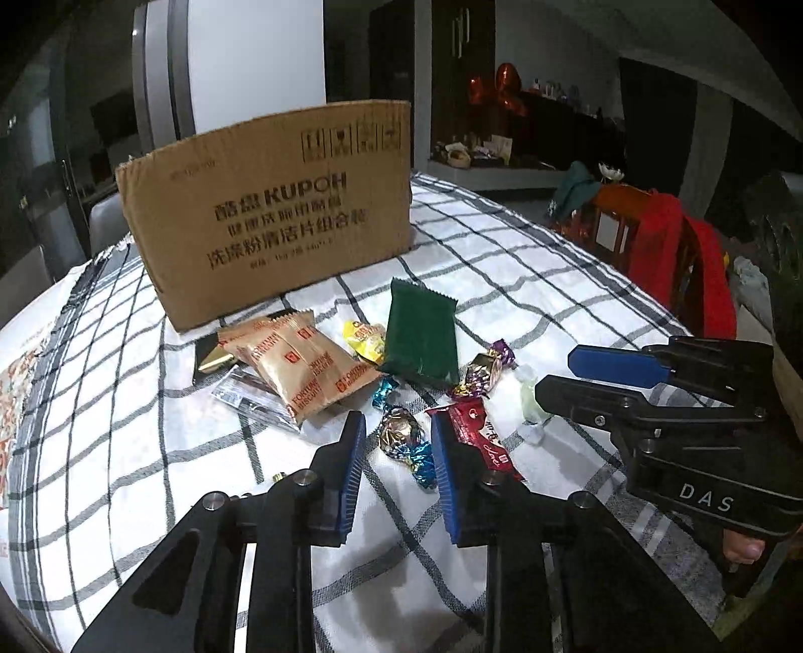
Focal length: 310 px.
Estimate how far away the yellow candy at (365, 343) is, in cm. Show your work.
True size: about 2.5 cm
Opposite edges: (344, 340), (384, 346)
Apparent size = sqrt((384 - 344)^2 + (346 - 340)^2) = 40 px
Distance = focal length * true size / apparent size = 310 * 2.5 / 40 = 19.4 cm
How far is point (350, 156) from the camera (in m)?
0.203
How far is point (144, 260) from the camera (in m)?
0.164
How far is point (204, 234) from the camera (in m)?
0.182
